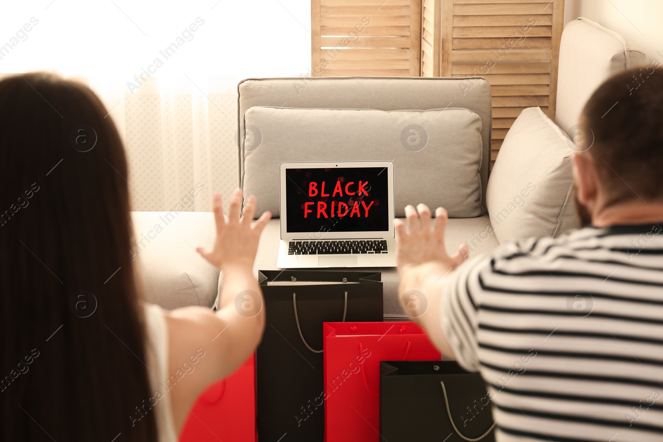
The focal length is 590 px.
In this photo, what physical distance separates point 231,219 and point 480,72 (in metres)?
1.95

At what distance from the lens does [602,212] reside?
689 mm

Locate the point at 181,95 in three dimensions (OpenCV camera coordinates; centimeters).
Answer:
(-74, -62, 290)

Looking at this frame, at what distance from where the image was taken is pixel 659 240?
2.00 ft

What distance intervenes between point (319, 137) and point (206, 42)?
112 cm

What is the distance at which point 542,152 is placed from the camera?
175cm

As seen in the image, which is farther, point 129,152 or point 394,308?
point 129,152

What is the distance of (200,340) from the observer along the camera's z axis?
682 mm

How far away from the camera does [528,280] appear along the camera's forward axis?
62 centimetres

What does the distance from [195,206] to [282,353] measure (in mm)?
1714

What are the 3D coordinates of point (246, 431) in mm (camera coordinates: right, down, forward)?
(-210, 519, 1455)

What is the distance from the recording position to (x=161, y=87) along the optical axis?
9.50 feet

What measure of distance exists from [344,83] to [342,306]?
39.7 inches

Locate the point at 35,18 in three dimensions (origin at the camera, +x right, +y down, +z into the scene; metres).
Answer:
(-1.40, -0.95, 2.79)

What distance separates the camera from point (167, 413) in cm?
66

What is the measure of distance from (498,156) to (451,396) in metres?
1.03

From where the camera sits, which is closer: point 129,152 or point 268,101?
point 268,101

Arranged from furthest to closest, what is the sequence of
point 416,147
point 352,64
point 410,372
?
1. point 352,64
2. point 416,147
3. point 410,372

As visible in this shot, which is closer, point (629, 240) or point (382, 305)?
point (629, 240)

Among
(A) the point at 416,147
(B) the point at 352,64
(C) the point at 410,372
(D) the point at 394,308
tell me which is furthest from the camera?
(B) the point at 352,64

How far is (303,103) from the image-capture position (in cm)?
218

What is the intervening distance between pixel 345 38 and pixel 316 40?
0.44 ft

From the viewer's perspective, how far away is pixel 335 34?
2.72 metres
